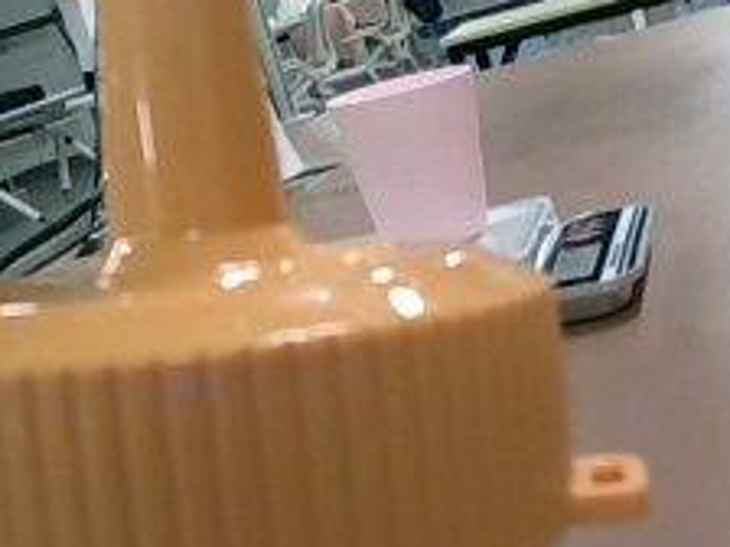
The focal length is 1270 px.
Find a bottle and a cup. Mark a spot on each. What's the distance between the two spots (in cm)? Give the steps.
Bottle: at (219, 506), depth ≈ 7.9 cm
Cup: at (415, 141), depth ≈ 62.2 cm
Difference in the image plane ≈ 13.7 cm
Depth difference = 62.2 − 7.9 = 54.3 cm
Total distance = √(difference in the image plane² + depth difference²) = √(13.7² + 54.3²) = 56.0 cm
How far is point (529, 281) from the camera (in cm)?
9.2
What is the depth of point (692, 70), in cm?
126.3
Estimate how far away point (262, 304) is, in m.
0.08
